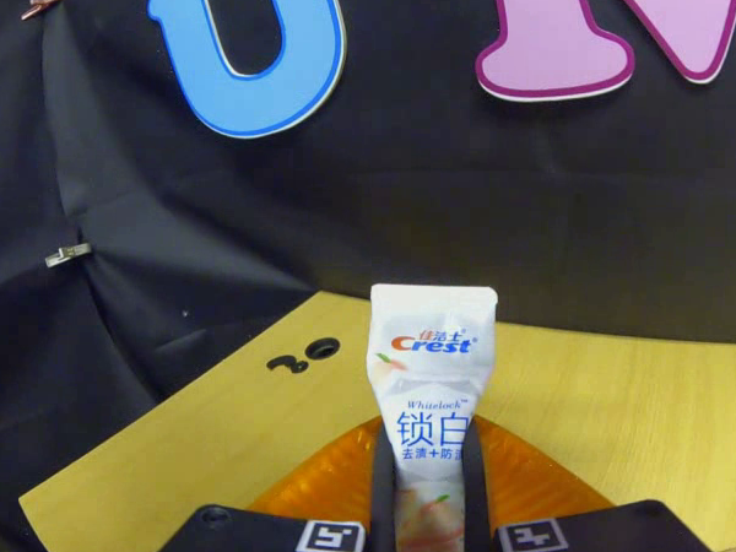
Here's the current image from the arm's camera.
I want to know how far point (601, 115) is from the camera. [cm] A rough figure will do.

Somewhere near 24 centimetres.

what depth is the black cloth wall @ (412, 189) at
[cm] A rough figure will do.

40 centimetres.

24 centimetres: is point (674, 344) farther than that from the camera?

Yes.

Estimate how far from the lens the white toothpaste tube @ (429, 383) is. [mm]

About 135 millimetres from the camera.

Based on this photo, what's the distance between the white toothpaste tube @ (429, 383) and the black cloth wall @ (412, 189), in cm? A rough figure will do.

That's roughly 30 centimetres.

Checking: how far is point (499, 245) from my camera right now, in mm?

I'd estimate 395 millimetres.

